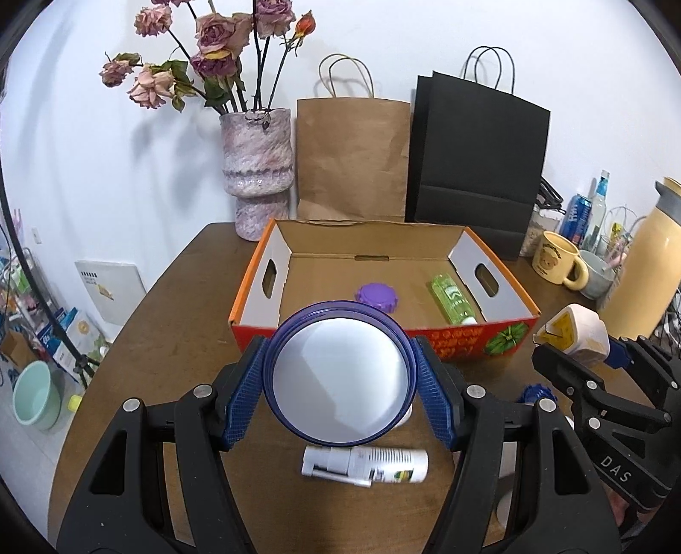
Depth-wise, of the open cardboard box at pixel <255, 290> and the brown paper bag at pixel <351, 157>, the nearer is the open cardboard box.
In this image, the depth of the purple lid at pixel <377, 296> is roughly 33.1 cm.
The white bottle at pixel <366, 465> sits 15.8 cm from the camera.
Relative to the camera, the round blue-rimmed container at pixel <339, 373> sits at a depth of 11.4 cm.
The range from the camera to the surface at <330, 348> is 12.0 cm.
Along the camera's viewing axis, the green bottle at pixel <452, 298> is 31.8 cm out.
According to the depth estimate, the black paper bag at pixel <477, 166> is 37.6 cm from the camera.
